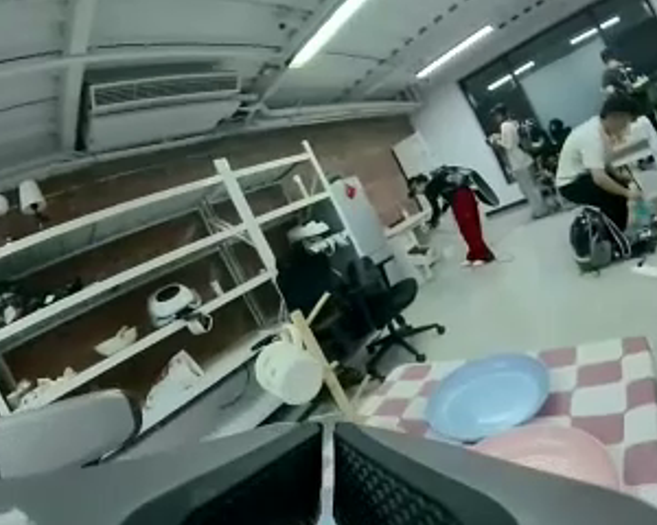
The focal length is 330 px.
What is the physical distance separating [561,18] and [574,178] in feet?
12.83

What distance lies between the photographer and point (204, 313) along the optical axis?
6.750 ft

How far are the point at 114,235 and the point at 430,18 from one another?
13.443 feet

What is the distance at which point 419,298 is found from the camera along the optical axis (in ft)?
11.33

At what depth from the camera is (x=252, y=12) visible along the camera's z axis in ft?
6.99

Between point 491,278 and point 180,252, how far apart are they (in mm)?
2680

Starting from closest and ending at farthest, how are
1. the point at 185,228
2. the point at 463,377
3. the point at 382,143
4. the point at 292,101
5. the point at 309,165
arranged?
the point at 463,377, the point at 185,228, the point at 309,165, the point at 292,101, the point at 382,143

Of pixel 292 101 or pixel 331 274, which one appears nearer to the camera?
pixel 331 274

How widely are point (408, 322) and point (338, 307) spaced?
1038 mm

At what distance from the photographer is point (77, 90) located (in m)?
1.68

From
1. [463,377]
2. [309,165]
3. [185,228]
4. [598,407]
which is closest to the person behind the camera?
[598,407]

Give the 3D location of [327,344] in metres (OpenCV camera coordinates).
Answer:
(-0.007, 0.521, 2.057)

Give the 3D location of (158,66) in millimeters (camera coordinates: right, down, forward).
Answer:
(-1305, -1513, 2165)

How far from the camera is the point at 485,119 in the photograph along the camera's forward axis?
195.09 inches

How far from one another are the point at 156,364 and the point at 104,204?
1353 mm

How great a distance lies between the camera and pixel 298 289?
90.96 inches

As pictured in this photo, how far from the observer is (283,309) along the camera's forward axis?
2677 mm

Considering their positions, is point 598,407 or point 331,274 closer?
point 598,407

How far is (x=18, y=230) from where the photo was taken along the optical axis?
6.118 ft

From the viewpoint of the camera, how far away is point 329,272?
7.167ft

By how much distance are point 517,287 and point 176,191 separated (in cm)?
272.5

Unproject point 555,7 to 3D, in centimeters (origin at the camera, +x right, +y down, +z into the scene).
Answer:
(344.1, -387.8, 368.6)

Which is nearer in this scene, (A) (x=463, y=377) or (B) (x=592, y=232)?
(A) (x=463, y=377)
